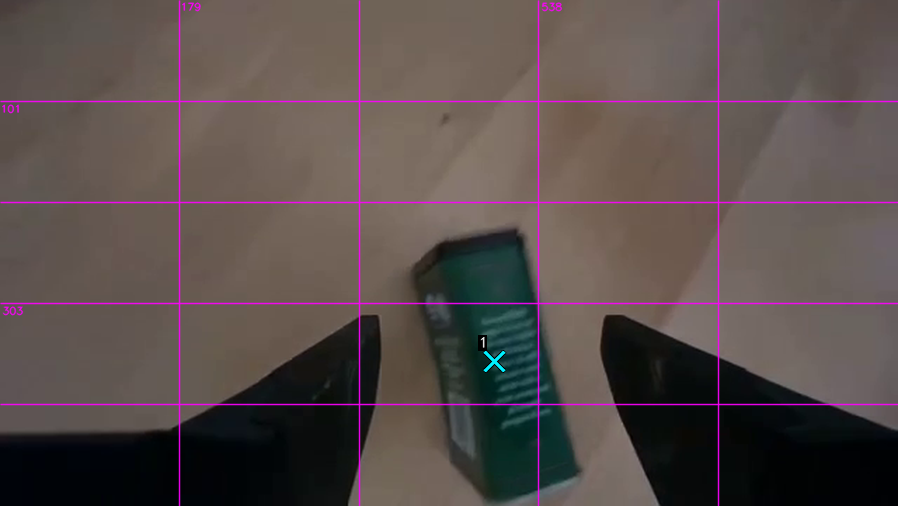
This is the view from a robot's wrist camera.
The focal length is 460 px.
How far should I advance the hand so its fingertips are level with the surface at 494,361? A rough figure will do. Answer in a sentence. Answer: I'd say 0.02 metres.
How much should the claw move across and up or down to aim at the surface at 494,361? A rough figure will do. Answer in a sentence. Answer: Translate 0.00 metres to the right and 0.02 metres down.
